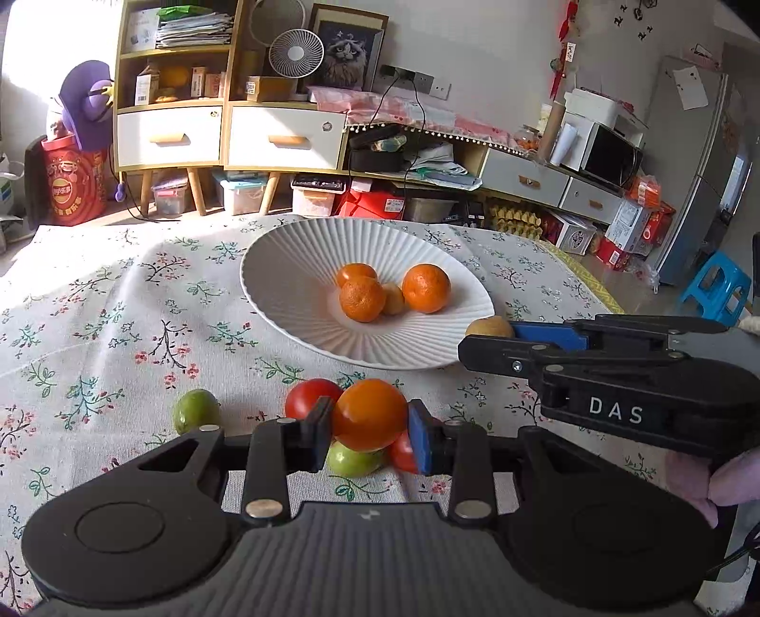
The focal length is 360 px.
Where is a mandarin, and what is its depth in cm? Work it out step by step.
Pixel: (426, 288)
Edges: (401, 288), (450, 288)
Apparent span = 450 - 401 = 49 px
Real span ~ 4.0 cm
Distance from the camera = focal length * real span / apparent span = 360 * 4.0 / 49 = 29.4 cm
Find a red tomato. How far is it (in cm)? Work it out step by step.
Pixel: (299, 401)
Edges: (284, 410), (334, 383)
Apparent span = sqrt((334 - 284)**2 + (410 - 383)**2) = 57 px
Real span ~ 3.3 cm
Distance from the camera = focal length * real span / apparent span = 360 * 3.3 / 57 = 20.8 cm
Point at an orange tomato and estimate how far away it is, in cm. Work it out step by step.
Pixel: (349, 271)
Edges: (335, 277), (373, 269)
Apparent span = sqrt((373 - 335)**2 + (277 - 269)**2) = 39 px
Real span ~ 3.3 cm
Distance from the camera = focal length * real span / apparent span = 360 * 3.3 / 39 = 30.5 cm
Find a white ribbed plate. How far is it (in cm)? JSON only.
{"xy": [289, 268], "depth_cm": 28.9}
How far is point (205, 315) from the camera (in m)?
0.263
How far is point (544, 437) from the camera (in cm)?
8.5
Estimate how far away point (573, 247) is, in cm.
149.9
